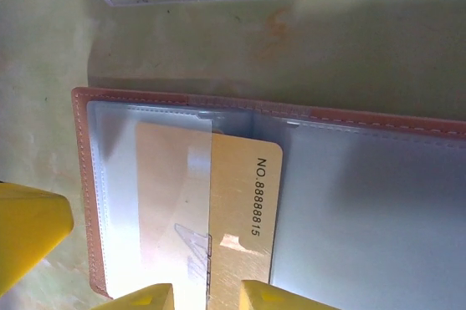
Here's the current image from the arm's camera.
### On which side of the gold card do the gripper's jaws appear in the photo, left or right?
Left.

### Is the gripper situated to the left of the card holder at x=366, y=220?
Yes.

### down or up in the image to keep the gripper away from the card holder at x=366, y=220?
Down.

